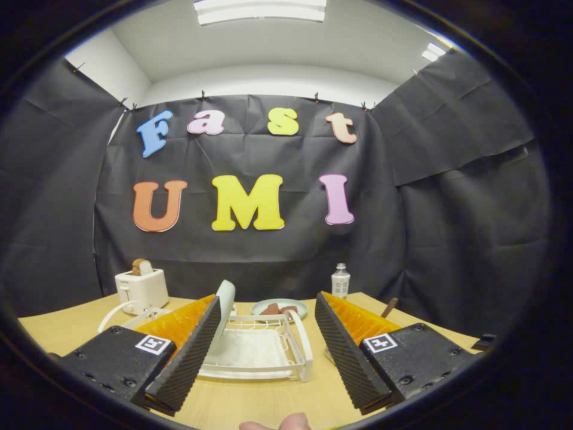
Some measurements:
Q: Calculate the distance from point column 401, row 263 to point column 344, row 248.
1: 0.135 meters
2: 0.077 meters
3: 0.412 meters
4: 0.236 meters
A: 3: 0.412 meters
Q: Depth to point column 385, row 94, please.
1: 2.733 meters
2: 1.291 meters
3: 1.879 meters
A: 2: 1.291 meters
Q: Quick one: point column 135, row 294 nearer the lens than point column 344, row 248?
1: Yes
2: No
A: 1: Yes
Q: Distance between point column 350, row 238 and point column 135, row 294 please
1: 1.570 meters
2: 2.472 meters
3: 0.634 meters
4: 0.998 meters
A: 4: 0.998 meters
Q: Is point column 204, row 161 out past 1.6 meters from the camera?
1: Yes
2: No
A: 2: No
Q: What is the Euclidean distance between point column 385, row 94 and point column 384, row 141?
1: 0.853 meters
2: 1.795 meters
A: 1: 0.853 meters
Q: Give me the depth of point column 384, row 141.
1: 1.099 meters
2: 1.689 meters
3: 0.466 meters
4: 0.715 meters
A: 1: 1.099 meters
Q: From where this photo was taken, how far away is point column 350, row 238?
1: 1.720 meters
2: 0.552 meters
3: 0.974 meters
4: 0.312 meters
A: 3: 0.974 meters
